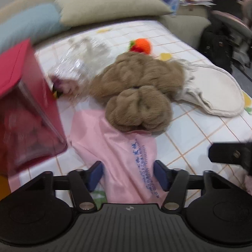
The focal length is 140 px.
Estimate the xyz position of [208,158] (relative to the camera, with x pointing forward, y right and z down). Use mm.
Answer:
(161, 107, 42)

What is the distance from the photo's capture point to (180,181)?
0.265ft

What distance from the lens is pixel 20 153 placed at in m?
0.136

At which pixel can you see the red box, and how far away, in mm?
[13, 108], 95 mm

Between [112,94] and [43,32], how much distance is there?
42.0 cm

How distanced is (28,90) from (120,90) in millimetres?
104

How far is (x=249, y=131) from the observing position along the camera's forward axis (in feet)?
0.582

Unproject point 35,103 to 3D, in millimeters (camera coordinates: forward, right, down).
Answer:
(108, -80, -20)

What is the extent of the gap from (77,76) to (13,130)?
0.109 m

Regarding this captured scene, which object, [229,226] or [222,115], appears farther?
[222,115]

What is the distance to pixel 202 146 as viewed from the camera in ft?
0.562

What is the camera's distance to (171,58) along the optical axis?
27.6cm

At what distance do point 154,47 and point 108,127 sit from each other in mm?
246

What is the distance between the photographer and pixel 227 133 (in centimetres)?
17.8

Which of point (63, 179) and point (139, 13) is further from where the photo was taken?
point (139, 13)

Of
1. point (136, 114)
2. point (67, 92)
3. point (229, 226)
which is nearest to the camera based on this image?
point (229, 226)

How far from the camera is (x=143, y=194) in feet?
0.447

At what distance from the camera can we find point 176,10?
0.520m

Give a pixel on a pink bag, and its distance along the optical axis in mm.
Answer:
[121, 155], 162 mm
